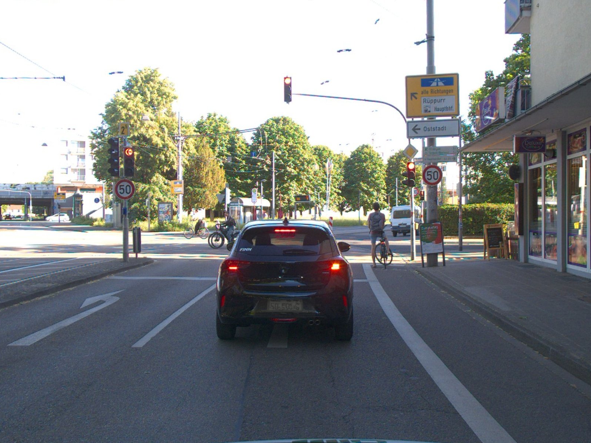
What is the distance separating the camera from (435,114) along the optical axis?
57.0ft

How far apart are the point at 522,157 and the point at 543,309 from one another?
30.1 ft

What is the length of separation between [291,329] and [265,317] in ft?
1.48

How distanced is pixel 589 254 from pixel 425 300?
422 cm

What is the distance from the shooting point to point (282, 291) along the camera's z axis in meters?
6.99

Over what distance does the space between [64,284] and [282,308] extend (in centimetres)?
670

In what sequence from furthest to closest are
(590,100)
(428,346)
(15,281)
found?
(15,281) > (590,100) > (428,346)

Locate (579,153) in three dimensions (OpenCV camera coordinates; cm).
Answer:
(619, -141, 1287)

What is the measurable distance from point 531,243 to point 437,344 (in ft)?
34.8

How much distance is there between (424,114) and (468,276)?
5.79 m

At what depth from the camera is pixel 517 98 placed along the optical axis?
53.2 feet

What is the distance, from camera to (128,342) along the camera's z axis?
721cm

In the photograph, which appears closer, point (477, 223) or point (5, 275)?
point (5, 275)

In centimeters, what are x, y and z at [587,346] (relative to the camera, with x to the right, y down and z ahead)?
(320, 130, 647)

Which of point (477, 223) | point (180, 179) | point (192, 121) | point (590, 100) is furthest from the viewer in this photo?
point (192, 121)

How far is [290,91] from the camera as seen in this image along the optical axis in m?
20.6

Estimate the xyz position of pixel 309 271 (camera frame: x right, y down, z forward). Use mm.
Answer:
(161, 558, 6948)

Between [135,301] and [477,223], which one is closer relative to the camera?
[135,301]

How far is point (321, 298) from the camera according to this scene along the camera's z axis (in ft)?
22.8

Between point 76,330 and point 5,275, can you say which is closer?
point 76,330

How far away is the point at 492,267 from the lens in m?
15.1

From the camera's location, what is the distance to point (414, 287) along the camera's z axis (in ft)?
42.1

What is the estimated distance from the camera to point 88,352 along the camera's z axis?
21.9ft
